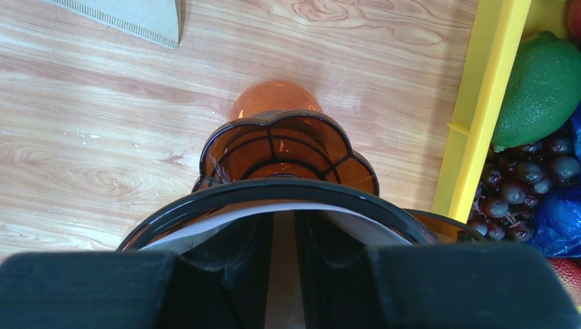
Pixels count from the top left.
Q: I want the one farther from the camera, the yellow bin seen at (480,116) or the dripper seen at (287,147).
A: The yellow bin.
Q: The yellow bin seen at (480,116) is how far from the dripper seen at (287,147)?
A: 17.1 centimeters.
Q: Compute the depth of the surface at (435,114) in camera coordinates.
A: 27.6 centimeters.
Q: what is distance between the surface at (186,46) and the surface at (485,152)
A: 25.5 centimeters.
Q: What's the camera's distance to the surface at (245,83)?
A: 26.0 centimeters.
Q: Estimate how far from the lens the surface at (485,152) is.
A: 22.5 centimeters.
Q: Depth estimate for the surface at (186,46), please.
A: 24.6 centimeters.
